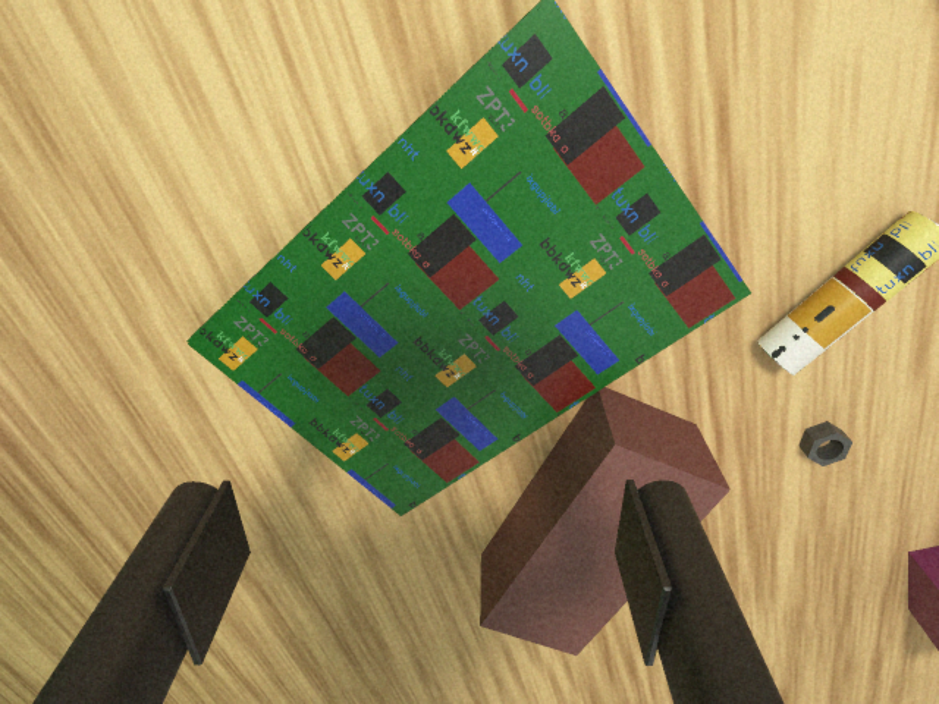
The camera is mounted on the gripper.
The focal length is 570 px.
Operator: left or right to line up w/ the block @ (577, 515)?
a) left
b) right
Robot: b
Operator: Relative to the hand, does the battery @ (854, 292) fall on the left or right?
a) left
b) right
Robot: b
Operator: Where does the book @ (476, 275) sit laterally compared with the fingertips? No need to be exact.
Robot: 1 centimetre to the right
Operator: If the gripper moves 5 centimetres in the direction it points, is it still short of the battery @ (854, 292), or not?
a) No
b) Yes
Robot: b
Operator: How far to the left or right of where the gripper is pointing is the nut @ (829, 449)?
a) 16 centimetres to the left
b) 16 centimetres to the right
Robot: b
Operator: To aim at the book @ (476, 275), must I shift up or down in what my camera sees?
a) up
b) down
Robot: a
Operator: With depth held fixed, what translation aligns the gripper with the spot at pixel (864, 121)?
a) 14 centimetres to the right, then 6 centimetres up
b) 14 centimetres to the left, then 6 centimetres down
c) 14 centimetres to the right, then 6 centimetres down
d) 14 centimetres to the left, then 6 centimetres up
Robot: a
